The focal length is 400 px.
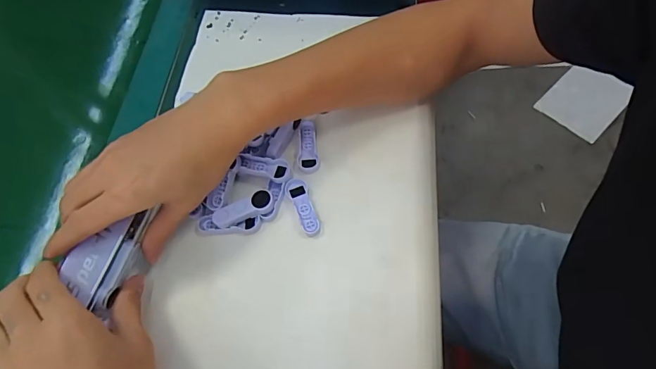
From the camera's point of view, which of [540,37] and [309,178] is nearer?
[540,37]

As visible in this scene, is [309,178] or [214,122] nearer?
[214,122]

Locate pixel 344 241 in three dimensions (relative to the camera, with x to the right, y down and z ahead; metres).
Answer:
(0.013, 0.045, 0.319)

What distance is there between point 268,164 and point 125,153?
0.11 metres

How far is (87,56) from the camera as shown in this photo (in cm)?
97.8

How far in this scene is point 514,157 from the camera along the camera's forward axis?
117.2 centimetres

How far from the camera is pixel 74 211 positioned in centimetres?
26.0

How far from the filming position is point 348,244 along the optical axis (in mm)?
318

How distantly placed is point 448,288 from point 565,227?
703 mm

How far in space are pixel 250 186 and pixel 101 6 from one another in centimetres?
78.5

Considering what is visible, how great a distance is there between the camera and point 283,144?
1.168 feet

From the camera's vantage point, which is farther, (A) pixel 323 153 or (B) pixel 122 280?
(A) pixel 323 153

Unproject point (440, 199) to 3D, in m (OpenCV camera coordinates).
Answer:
(0.298, 0.040, 1.063)

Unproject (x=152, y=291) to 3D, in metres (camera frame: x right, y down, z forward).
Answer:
(-0.135, 0.082, 0.310)

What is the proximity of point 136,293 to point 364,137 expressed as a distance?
0.22 meters

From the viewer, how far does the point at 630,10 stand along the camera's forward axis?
241 millimetres

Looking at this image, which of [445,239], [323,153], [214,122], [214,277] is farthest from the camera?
[445,239]

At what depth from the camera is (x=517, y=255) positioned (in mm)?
465

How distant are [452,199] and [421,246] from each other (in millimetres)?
792

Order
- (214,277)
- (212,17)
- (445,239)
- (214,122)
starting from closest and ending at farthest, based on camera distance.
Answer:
(214,122) < (214,277) < (212,17) < (445,239)

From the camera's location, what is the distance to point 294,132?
1.185 feet

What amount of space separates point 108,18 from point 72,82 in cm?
20.6

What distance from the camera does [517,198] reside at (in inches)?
42.31
